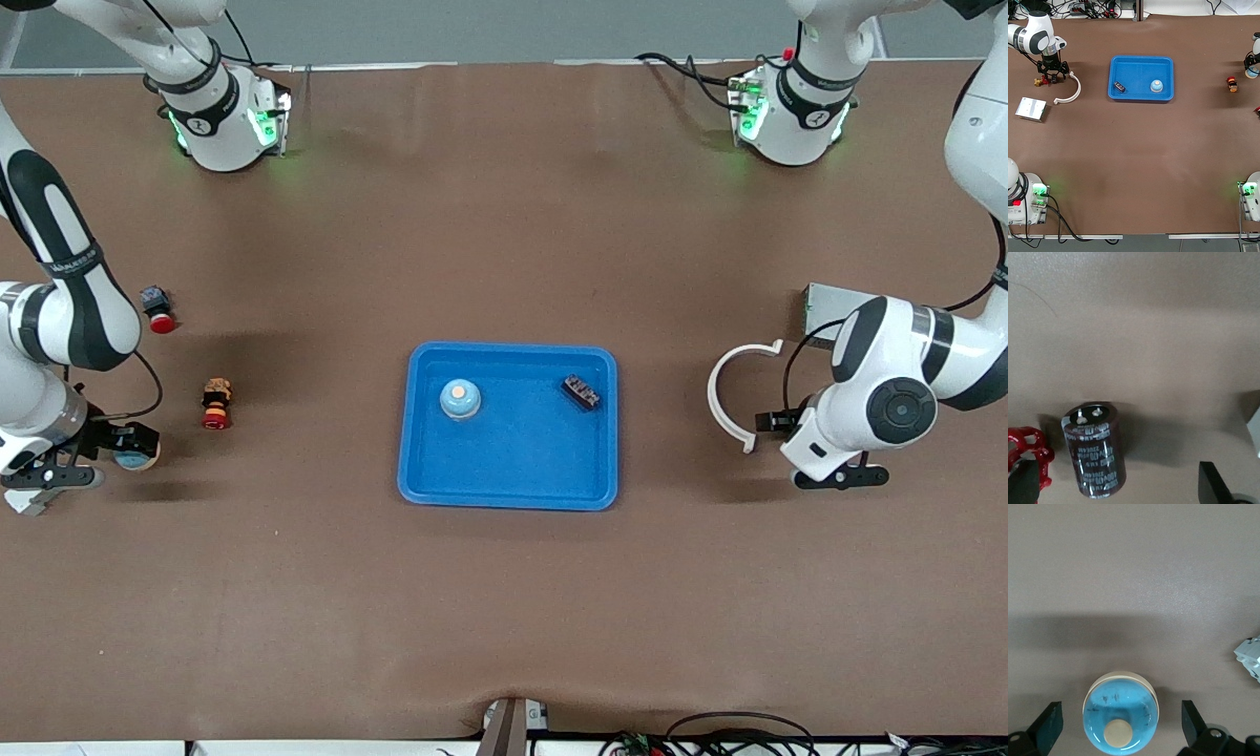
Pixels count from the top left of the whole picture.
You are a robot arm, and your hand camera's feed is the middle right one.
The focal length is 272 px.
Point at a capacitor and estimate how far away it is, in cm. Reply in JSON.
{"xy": [1093, 449], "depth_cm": 13.6}
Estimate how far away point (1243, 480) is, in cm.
16.8
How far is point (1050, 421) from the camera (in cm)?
16.8
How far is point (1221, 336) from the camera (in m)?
0.135
